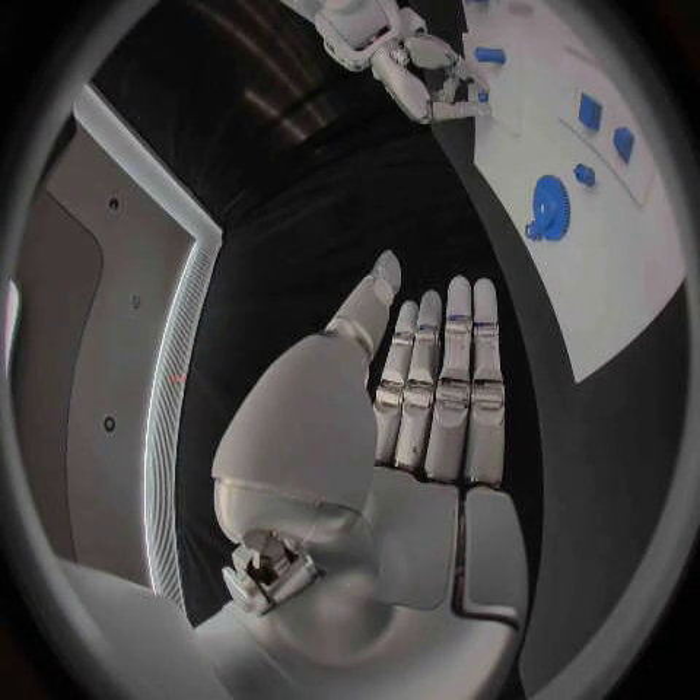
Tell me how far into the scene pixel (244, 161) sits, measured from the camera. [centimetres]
That's 104.8 cm.

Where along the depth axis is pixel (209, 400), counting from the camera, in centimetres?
Depth: 94.2 cm.

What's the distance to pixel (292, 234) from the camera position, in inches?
Roughly 41.1 in from the viewpoint.

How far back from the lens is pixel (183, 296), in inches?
The camera is 42.9 in from pixel (183, 296).

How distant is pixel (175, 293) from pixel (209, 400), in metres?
About 0.690 m.

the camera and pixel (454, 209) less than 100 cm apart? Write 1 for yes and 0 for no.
1

